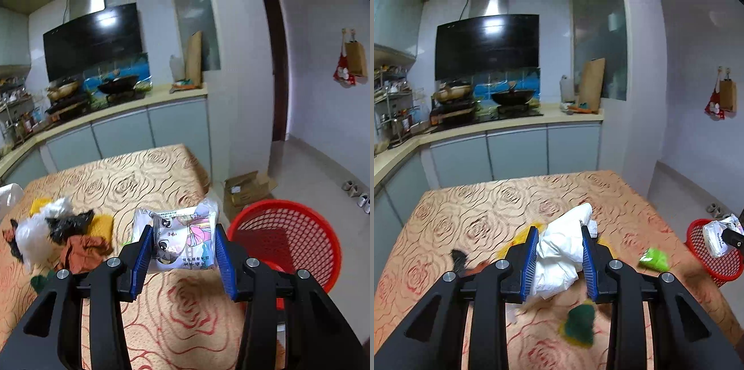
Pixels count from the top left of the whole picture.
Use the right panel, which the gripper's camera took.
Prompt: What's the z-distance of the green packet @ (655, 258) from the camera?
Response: I'd estimate 24.7 centimeters.

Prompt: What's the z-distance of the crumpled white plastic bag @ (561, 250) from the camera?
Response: I'd estimate 10.2 centimeters.

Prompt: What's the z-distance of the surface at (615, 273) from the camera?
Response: I'd estimate 6.8 centimeters.

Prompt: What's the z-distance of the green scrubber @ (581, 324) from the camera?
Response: I'd estimate 16.1 centimeters.

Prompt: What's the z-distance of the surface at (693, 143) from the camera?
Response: I'd estimate 164.3 centimeters.

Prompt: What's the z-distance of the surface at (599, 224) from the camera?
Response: I'd estimate 36.3 centimeters.

